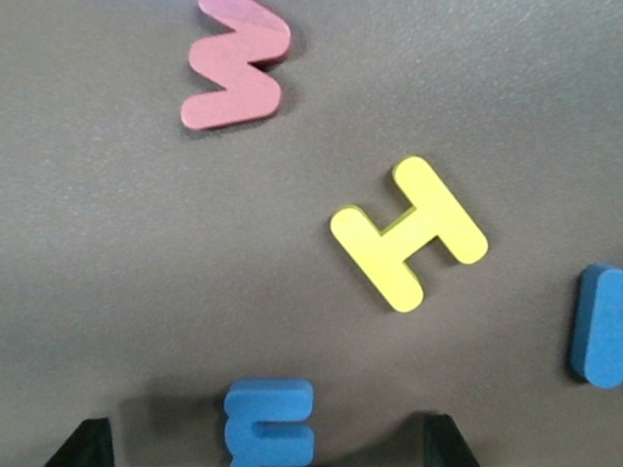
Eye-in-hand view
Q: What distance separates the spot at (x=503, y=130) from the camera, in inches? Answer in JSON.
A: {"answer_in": 5.3}
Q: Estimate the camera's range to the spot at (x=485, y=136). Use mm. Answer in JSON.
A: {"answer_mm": 136}
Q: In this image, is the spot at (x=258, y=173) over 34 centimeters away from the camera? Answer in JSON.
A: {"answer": false}
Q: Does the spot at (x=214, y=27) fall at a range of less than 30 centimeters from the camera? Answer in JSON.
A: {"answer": true}
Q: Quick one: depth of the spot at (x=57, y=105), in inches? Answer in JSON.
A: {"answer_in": 5.4}
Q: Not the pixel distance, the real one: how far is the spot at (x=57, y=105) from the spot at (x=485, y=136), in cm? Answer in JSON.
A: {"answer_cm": 11.2}
